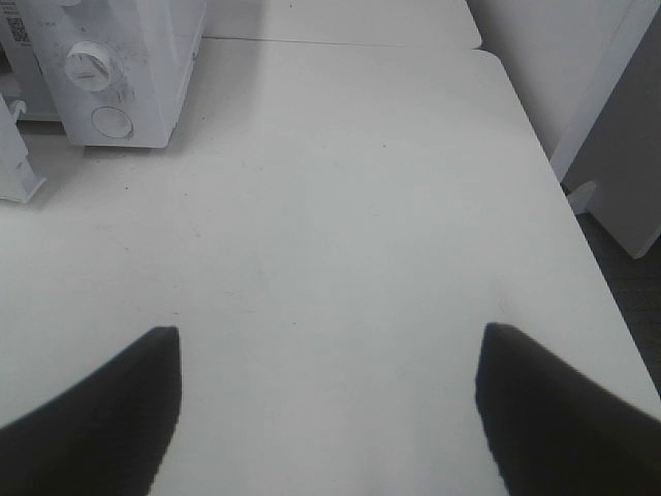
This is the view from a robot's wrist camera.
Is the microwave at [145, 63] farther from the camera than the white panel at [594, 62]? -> No
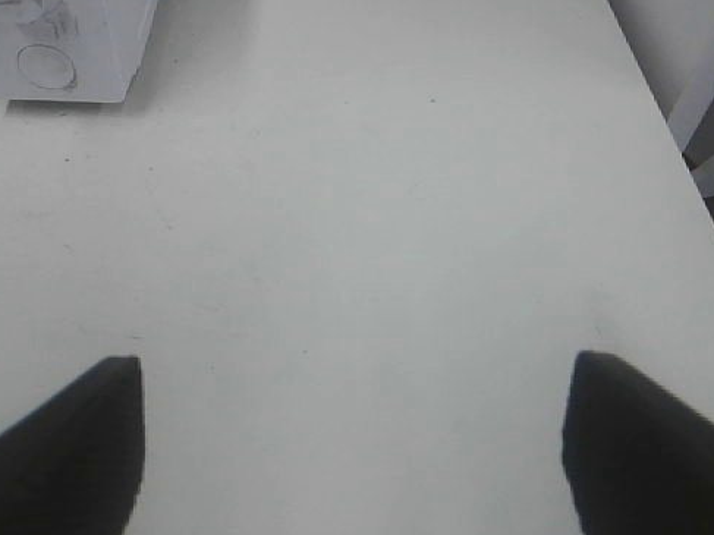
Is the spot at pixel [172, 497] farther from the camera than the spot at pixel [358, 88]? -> No
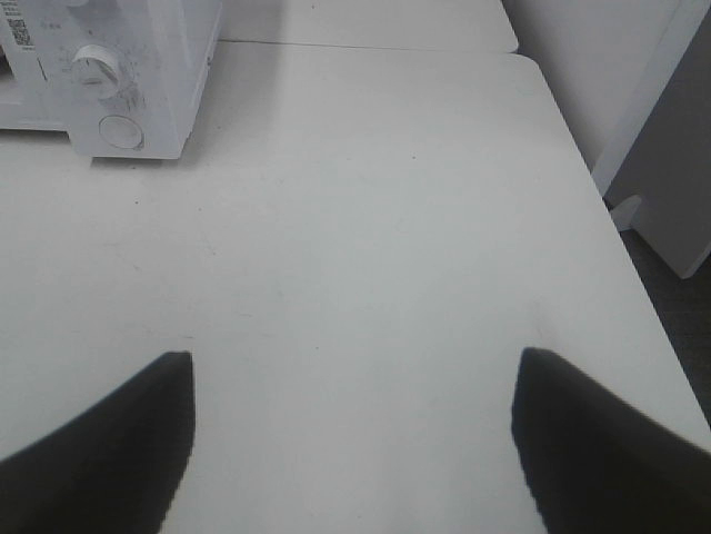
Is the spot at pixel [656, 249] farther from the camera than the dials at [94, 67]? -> Yes
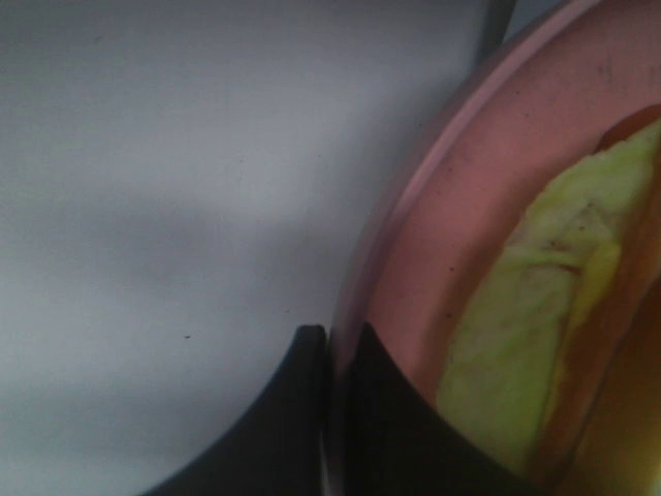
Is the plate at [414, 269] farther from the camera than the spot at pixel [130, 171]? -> No
